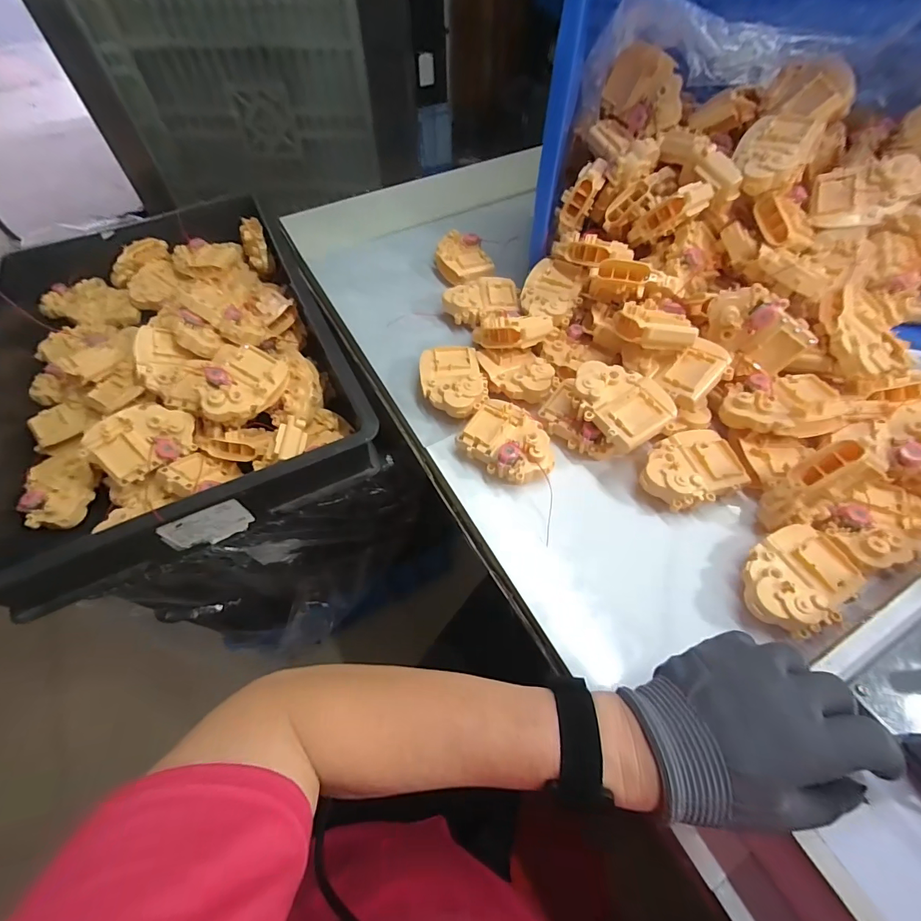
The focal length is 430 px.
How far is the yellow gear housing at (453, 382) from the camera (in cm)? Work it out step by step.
Edge pixels: (457, 346), (457, 419)
Actual size ≈ 8.3 cm
Apparent size = 419 - 346 = 73 px
Distance = focal length · actual size / apparent size = 430 · 8.3 / 73 = 48.9 cm
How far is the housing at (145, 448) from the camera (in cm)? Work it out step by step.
Edge pixels: (95, 464), (188, 413)
Actual size ≈ 11.5 cm
Apparent size = √((188 - 95)² + (464 - 413)²) = 106 px
Distance = focal length · actual size / apparent size = 430 · 11.5 / 106 = 46.7 cm
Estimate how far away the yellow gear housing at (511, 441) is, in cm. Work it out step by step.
Edge pixels: (475, 412), (548, 475)
Actual size ≈ 9.9 cm
Apparent size = √((548 - 475)² + (475 - 412)²) = 96 px
Distance = focal length · actual size / apparent size = 430 · 9.9 / 96 = 44.3 cm
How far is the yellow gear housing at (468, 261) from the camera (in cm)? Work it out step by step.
Edge pixels: (434, 263), (493, 263)
Actual size ≈ 8.5 cm
Apparent size = 493 - 434 = 59 px
Distance = focal length · actual size / apparent size = 430 · 8.5 / 59 = 61.9 cm
